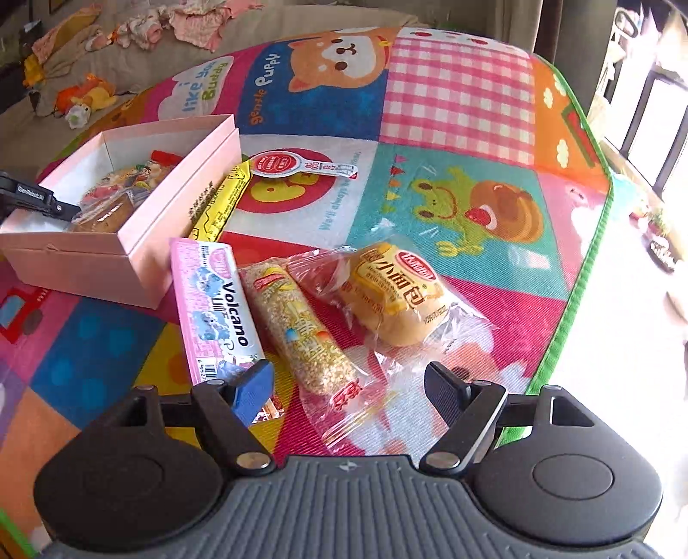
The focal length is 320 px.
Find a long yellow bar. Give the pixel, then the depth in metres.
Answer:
(221, 202), 0.242 metres

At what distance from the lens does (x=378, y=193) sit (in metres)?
0.304

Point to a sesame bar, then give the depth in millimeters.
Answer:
[301, 331], 165 millimeters

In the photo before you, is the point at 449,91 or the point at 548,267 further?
the point at 449,91

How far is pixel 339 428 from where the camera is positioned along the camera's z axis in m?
0.160

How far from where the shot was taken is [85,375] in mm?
159

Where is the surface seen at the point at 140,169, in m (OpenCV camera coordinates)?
(-0.241, -0.141, 0.296)

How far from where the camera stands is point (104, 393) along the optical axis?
0.506 ft

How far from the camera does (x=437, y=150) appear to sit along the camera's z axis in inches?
13.69

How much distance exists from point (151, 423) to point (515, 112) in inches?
17.78

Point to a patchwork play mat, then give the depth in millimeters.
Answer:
(460,81), 328 millimeters

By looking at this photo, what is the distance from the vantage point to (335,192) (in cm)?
30.2

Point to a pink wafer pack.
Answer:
[215,309]

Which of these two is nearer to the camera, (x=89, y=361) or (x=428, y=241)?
(x=89, y=361)

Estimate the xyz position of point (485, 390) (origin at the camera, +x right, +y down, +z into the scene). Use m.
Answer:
(0.041, 0.030, 0.088)

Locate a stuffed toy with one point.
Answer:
[81, 101]

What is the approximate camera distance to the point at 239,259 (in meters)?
0.236

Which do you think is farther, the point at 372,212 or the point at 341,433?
the point at 372,212

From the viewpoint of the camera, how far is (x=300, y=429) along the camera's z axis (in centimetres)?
15.8

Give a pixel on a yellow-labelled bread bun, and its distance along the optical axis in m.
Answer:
(395, 296), 0.172 m

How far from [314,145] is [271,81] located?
0.422ft

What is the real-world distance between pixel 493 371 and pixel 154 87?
63.3 centimetres

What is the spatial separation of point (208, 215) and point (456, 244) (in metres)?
0.205
